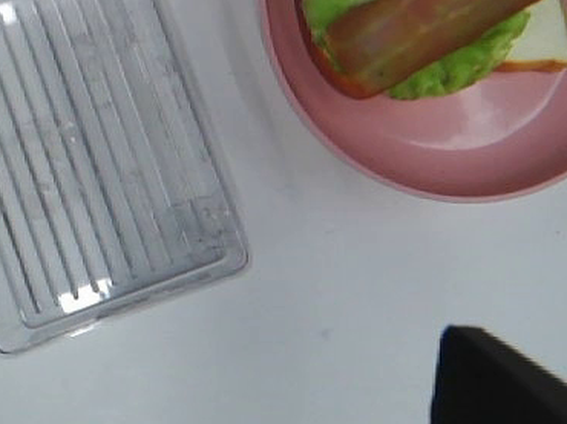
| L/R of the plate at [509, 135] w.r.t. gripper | right |
